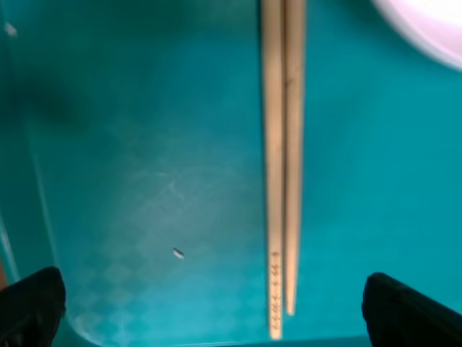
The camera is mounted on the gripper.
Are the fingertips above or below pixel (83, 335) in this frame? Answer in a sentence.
The fingertips appear above pixel (83, 335) in the frame.
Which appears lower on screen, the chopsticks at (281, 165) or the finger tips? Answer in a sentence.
In the picture, the finger tips appear lower than the chopsticks at (281, 165).
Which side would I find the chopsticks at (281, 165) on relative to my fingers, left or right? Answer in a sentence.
For alignment with the chopsticks at (281, 165), the direction of travel is right.
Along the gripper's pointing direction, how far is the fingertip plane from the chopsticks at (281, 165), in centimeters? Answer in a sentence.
The chopsticks at (281, 165) lies ahead of the gripper tips, along the gripper axis, by 5.8 cm.
